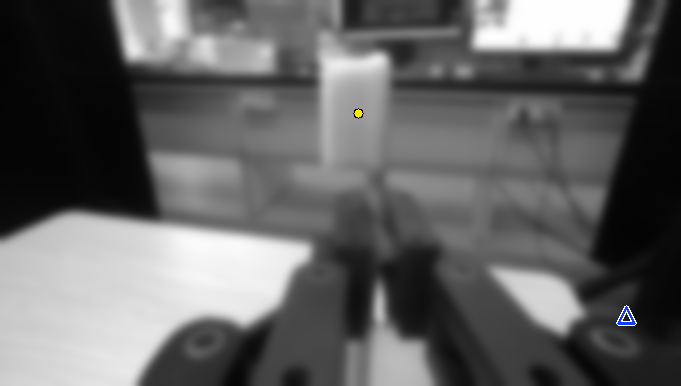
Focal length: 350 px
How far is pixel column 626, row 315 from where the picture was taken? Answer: ~3.8 feet
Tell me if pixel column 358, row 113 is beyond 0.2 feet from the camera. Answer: yes
